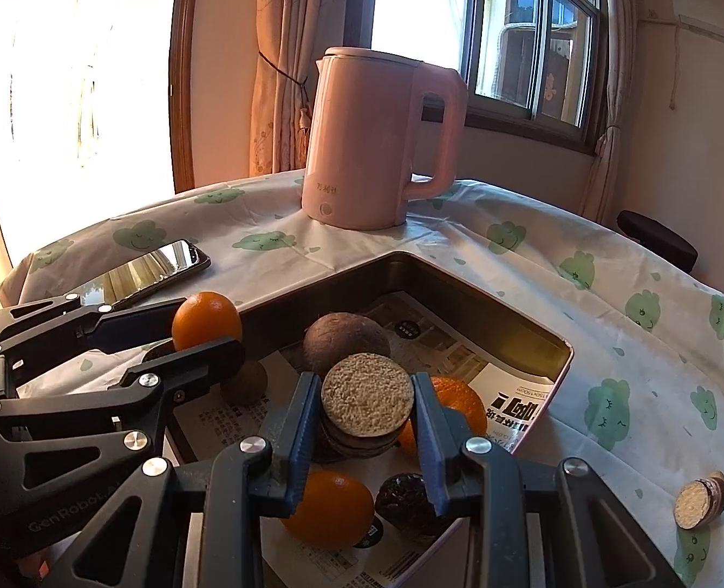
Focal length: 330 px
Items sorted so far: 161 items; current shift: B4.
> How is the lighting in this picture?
Bright daylight comes in from the left and through the window, leaving the area at the far left washed out.
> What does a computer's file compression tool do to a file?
Makes it take up less storage.
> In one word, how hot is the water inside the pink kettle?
Unknown; the photo can't show the temperature.
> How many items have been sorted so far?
161 items have been sorted so far.
> Which of the surface at (463, 211) and the surface at (620, 215) is the camera farther from? Answer in a sentence.
The surface at (620, 215) is the farther one.
> Looking at this photo, what's the depth of the point at (366, 398)? Roughly is fine. Tell me briefly.
11 centimetres.
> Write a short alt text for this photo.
Robot grippers hold a round tan item and an orange fruit over a tray on a cloth-covered table.
